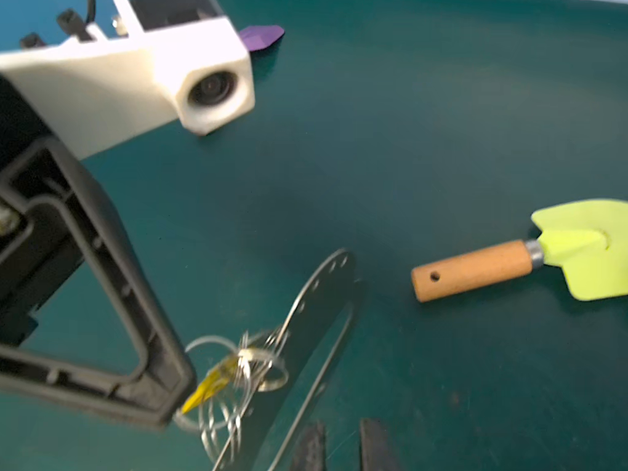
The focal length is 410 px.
Question: To carry the wooden handle at (487, 266) over to the yellow-green shovel at (602, 236), should the arm head toward the left side of the frame?
[a] yes
[b] no
Answer: b

Question: To carry the wooden handle at (487, 266) over to the yellow-green shovel at (602, 236), should the arm head toward the left side of the frame?
[a] yes
[b] no
Answer: b

